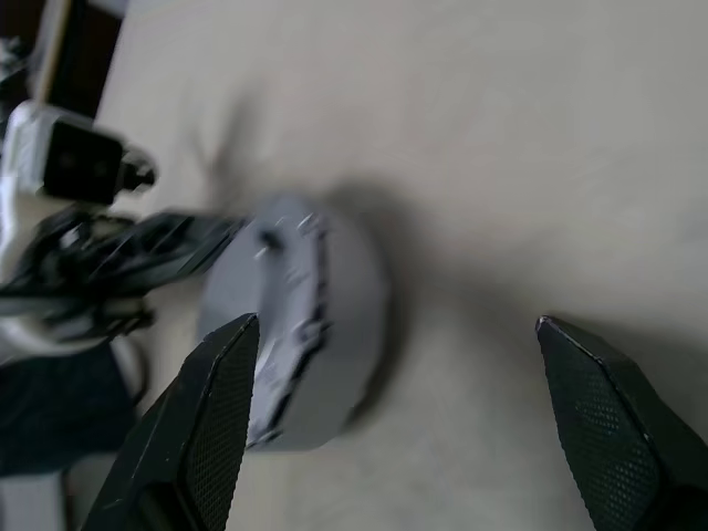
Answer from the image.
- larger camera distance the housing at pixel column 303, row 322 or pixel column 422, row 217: Pixel column 422, row 217.
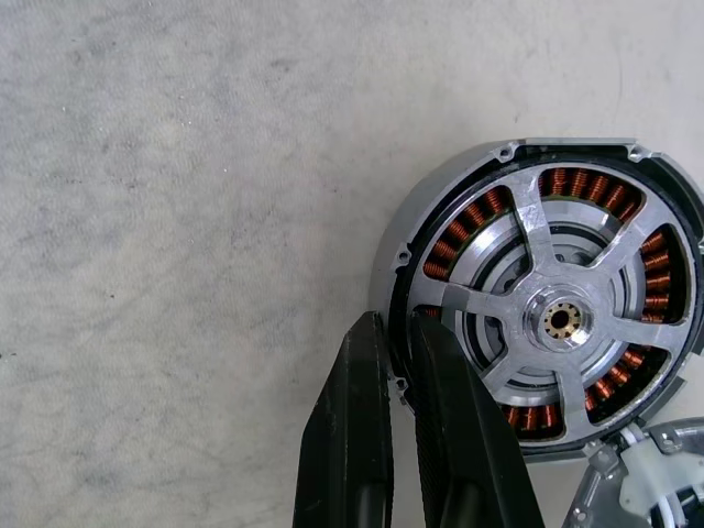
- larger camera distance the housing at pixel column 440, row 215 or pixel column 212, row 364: Pixel column 212, row 364.
